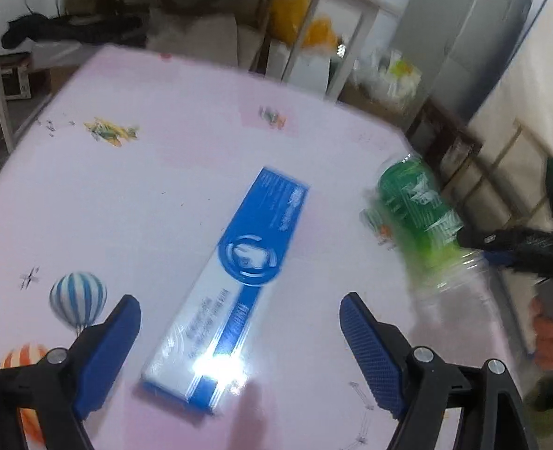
<question>Which is the closer of the two, point (398, 70) or point (178, 266)?</question>
<answer>point (178, 266)</answer>
<question>how far away is point (399, 75) from the camera in this shot
(Unit: m) Round it. Number only.</question>
<answer>1.58</answer>
<question>In this picture, how far from the camera is point (465, 124)? (Unit: m) Round it. Number only.</question>
<answer>1.29</answer>
<question>How far off is point (97, 306) from whoever took this picture? (Unit: m) Round it. Number only.</question>
<answer>0.15</answer>
<question>Point (330, 88) — depth? (Unit: m) Round it. Number only.</question>
<answer>0.77</answer>
<question>Now find how far point (57, 130) is from point (465, 124). (Unit: m) Round it. Number only.</question>
<answer>1.75</answer>
<question>At what distance from the camera does point (57, 130) appear? (Unit: m) Round it. Number only.</question>
<answer>0.23</answer>
<question>Judging from the image, how far is point (178, 266) from point (399, 75)? (Unit: m) Round it. Number only.</question>
<answer>1.93</answer>
